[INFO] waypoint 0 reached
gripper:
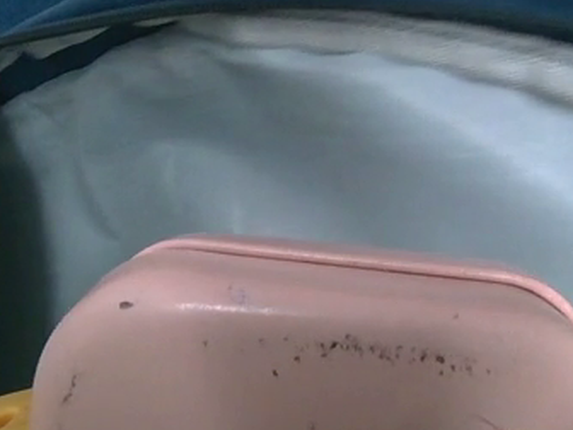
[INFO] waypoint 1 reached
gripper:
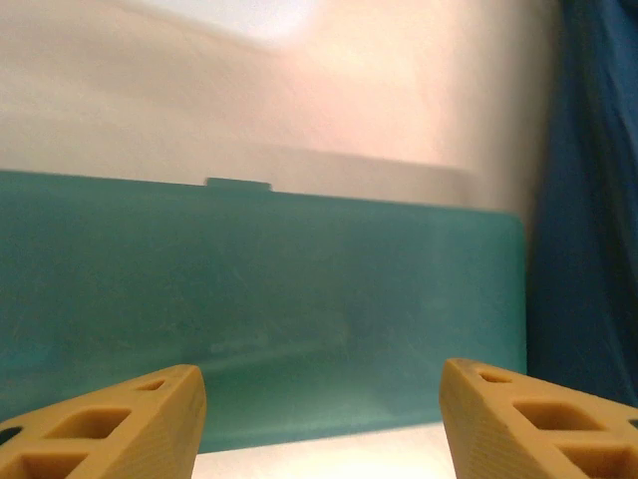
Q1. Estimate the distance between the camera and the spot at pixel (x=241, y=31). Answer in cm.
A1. 13.4 cm.

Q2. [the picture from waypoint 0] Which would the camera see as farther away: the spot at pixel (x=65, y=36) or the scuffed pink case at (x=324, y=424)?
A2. The spot at pixel (x=65, y=36).

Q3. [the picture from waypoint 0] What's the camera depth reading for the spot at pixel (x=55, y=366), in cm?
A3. 6.4 cm.

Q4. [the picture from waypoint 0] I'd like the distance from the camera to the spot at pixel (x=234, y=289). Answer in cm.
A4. 6.4 cm.

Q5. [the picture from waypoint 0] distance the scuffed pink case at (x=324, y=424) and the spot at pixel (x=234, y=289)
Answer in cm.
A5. 1.5 cm.

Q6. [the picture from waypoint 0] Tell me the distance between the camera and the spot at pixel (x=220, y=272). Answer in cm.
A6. 6.6 cm.

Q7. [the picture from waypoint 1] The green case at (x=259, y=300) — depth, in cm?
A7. 12.1 cm.

